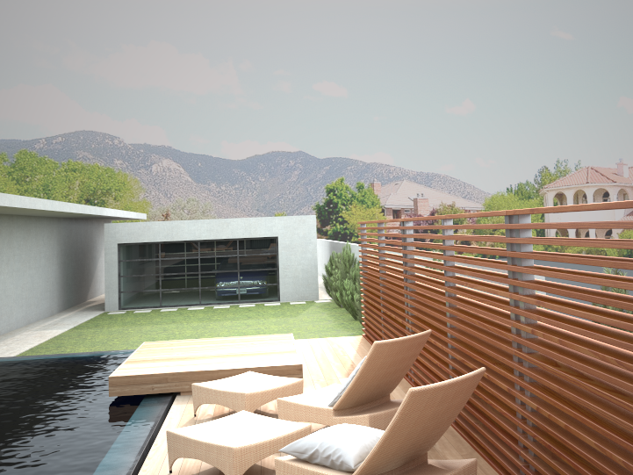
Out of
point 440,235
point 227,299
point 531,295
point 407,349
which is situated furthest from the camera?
point 227,299

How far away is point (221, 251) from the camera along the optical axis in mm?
25750

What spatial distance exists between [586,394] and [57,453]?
14.2 feet

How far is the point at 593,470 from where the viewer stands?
3.86m

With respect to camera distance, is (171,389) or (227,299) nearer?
(171,389)

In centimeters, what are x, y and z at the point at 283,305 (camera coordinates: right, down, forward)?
(-103, 209, 2477)

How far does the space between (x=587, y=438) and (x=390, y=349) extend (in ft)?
7.60

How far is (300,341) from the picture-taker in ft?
38.7

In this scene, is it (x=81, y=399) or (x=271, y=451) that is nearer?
(x=271, y=451)

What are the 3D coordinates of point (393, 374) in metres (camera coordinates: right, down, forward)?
(0.62, 1.08, 6.31)

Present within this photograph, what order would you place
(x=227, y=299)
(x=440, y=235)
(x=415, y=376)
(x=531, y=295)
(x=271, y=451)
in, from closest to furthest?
1. (x=531, y=295)
2. (x=271, y=451)
3. (x=440, y=235)
4. (x=415, y=376)
5. (x=227, y=299)

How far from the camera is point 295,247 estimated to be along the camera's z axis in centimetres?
2577

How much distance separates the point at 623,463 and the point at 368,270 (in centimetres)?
774

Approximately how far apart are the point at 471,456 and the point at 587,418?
6.79 ft

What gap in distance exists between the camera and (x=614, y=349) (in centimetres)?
368

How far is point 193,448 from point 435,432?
1778mm

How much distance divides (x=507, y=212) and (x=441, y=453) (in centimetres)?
204

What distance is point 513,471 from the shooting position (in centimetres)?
500

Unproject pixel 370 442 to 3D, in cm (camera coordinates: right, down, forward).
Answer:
(33, 121, 477)

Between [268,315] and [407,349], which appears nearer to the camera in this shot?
[407,349]

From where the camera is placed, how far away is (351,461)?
456 cm

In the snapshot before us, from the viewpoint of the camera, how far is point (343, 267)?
21222mm

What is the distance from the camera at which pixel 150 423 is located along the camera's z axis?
287 inches
